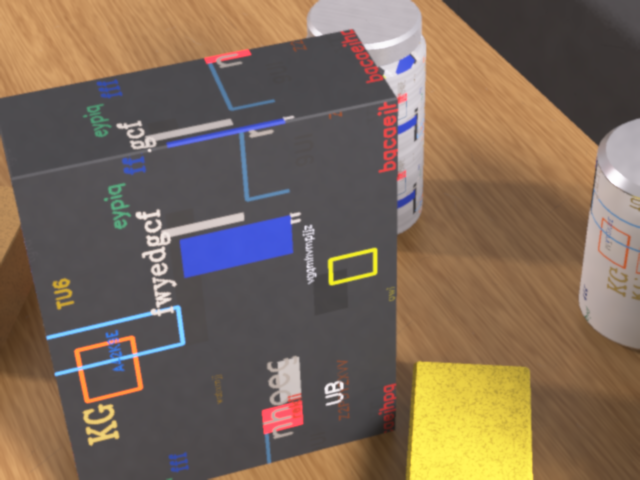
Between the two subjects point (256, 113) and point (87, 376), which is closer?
point (256, 113)

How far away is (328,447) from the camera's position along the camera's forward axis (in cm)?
69.7

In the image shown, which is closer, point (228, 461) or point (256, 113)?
point (256, 113)

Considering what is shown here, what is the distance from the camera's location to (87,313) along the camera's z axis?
0.59m

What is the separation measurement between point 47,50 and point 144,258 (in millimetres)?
454

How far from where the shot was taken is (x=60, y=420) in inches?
28.26

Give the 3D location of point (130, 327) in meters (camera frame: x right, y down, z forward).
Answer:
(-0.084, 0.039, 0.603)

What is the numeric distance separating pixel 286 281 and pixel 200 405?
3.17 inches

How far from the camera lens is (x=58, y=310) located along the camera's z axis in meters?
0.58

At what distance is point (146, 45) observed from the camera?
994 millimetres

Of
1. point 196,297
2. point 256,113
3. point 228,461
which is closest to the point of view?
point 256,113

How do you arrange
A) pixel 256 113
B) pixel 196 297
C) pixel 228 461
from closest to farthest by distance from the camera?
pixel 256 113 < pixel 196 297 < pixel 228 461

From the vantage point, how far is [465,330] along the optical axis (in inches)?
29.91

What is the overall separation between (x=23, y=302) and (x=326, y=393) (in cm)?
21.3

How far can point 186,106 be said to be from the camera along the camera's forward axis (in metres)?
0.57

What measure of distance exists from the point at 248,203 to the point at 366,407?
0.511ft

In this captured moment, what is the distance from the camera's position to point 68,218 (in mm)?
556

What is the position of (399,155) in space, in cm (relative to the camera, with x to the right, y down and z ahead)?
(4.5, -4.8, 77.7)

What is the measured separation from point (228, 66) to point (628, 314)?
0.886ft

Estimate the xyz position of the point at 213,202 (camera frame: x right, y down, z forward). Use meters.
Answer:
(-0.045, -0.016, 0.574)

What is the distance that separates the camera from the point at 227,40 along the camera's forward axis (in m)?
0.99

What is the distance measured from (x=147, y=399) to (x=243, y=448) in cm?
6.7
